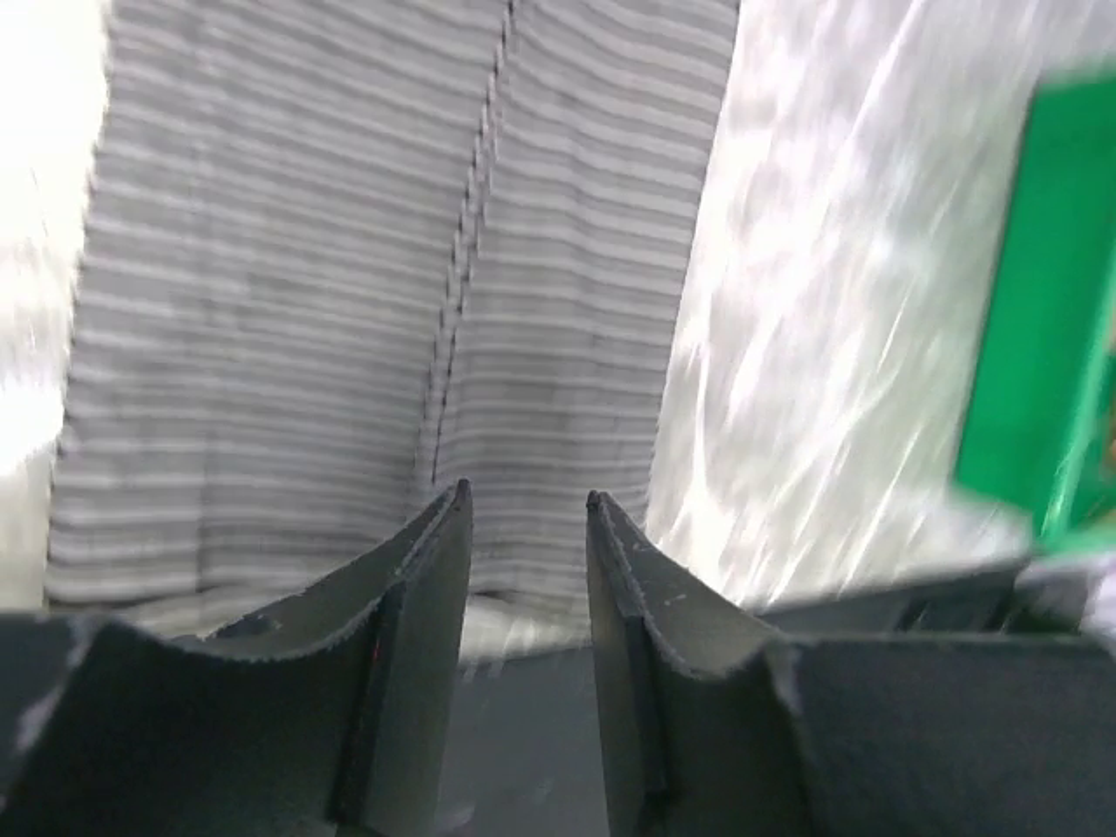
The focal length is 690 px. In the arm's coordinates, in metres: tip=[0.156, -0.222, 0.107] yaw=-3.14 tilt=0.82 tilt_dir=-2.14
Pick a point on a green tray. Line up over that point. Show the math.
Green tray: pixel (1036, 431)
Going straight down, the gripper lands at: (397, 420)
Error right in the picture ≈ 0.302 m
Error up in the picture ≈ -0.024 m
Picture right, in the arm's axes = (cos(yaw), sin(yaw)) = (cos(-3.14), sin(-3.14)) = (-1.000, -0.002)
Picture up, in the arm's axes = (-sin(yaw), cos(yaw)) = (0.002, -1.000)
Move = error right × picture right + error up × picture up = 0.302 × (-1.000, -0.002) + (-0.024) × (0.002, -1.000) = (-0.302, 0.023) m
Goal = tip + move = (0.156, -0.222) + (-0.302, 0.023) = (-0.146, -0.199) m
Distance to move = √((-0.302)² + 0.023²) = 0.303 m
Already lined up (within 0.02 m)? 0.303 ≥ 0.02, so no
